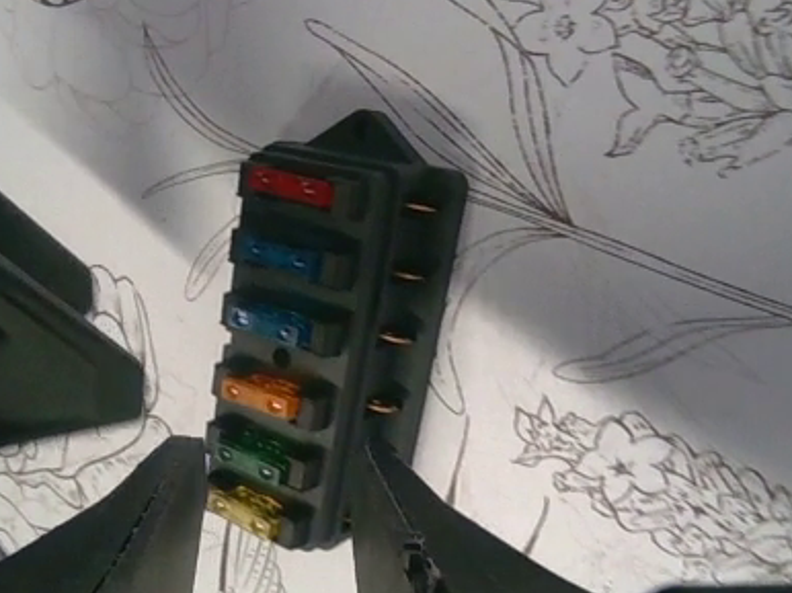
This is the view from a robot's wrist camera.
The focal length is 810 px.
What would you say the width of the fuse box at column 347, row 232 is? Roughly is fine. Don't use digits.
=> Five centimetres
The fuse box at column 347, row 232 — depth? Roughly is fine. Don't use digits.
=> Seventeen centimetres
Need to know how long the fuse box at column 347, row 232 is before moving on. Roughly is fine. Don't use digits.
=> Ten centimetres
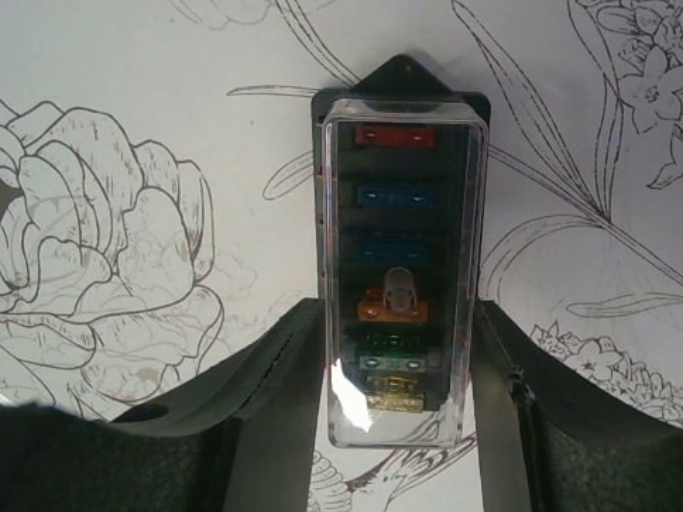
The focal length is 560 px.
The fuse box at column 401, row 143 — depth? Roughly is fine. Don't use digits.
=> Fourteen centimetres
